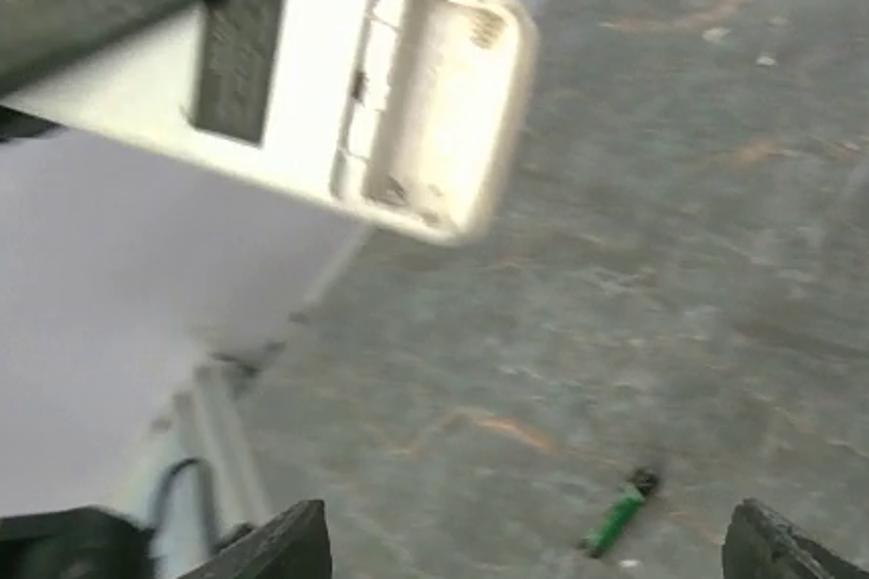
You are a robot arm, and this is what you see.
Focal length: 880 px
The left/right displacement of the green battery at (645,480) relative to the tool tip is 2 inches to the right.
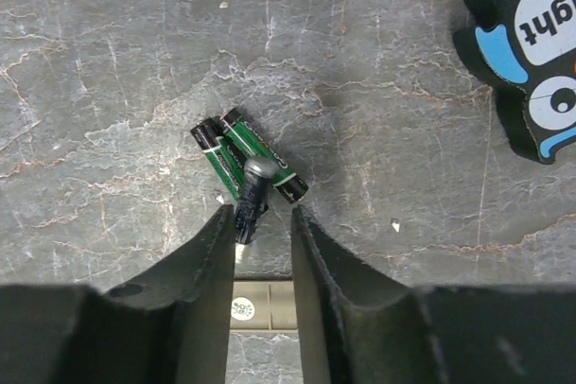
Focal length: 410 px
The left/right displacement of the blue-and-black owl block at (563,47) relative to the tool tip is 4 inches to the right.
